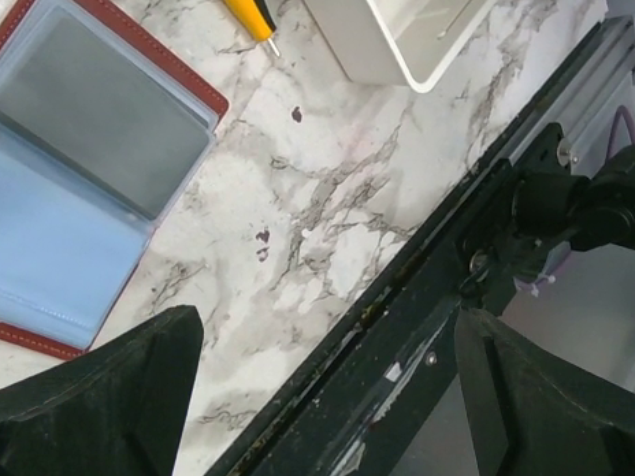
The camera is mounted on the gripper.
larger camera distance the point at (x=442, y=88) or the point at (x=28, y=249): the point at (x=442, y=88)
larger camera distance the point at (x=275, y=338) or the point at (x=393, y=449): the point at (x=393, y=449)
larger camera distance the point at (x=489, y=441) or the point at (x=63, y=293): the point at (x=63, y=293)
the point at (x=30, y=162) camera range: 24.2 cm
